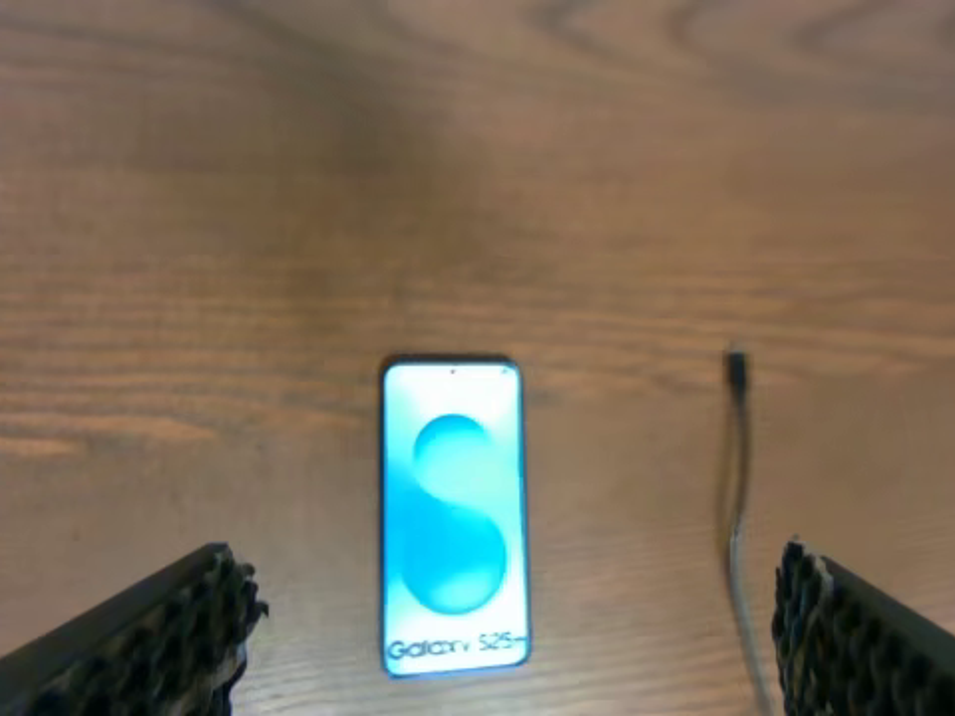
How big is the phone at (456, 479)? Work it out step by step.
Physical size ~ 16.0 cm
Edge pixels: (456, 357), (456, 671)
Size in pixels = 671 - 357 = 314 px
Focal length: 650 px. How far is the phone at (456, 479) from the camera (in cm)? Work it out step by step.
Distance from the camera = focal length * physical size / size in pixels = 650 * 16.0 / 314 = 33.1 cm
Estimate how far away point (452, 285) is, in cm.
36.4
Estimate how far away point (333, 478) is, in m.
0.330
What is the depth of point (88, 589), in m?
0.295
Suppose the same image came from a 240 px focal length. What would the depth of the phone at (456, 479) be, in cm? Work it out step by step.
Distance from the camera = focal length * physical size / size in pixels = 240 * 16.0 / 314 = 12.2 cm
